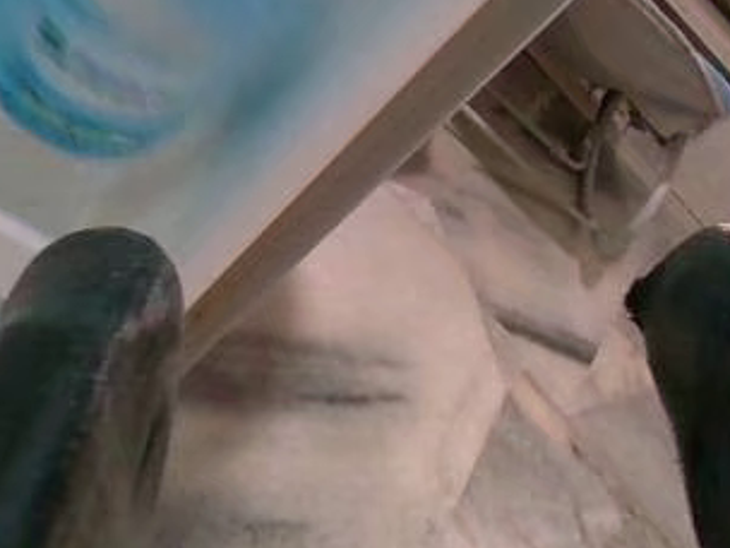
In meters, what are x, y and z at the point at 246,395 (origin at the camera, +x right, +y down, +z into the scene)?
(-0.108, 0.109, 0.886)

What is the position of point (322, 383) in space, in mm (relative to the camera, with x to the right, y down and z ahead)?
(-42, 106, 962)

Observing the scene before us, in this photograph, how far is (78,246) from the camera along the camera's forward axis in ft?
0.30

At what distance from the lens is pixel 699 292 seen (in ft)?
0.30

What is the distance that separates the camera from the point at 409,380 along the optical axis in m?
1.06

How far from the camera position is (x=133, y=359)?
0.08 meters

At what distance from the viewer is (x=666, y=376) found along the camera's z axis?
3.84 inches

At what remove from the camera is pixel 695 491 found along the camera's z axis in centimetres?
9.0

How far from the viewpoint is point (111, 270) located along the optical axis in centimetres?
8.8

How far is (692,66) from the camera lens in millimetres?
1245

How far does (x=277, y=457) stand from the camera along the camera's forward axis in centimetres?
87.3

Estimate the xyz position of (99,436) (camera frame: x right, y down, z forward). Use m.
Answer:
(-0.019, 0.011, 0.069)
